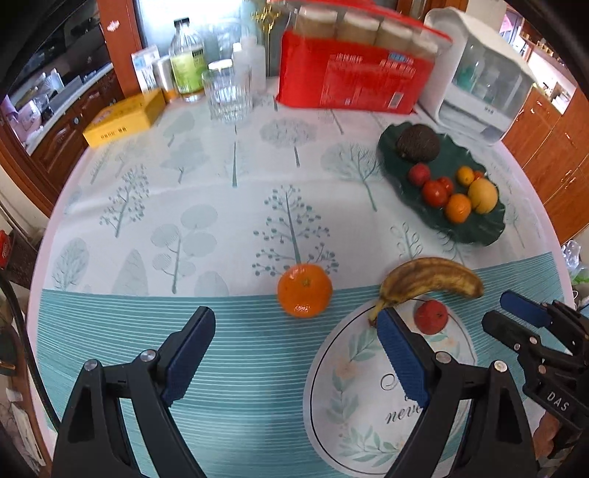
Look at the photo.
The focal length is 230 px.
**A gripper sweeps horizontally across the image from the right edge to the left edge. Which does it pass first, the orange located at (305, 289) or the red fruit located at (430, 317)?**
The red fruit.

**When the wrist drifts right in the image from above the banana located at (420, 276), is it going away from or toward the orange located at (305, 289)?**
Away from.

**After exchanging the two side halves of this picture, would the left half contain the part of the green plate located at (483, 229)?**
Yes.

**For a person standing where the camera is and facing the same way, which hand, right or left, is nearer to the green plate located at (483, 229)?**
Right.

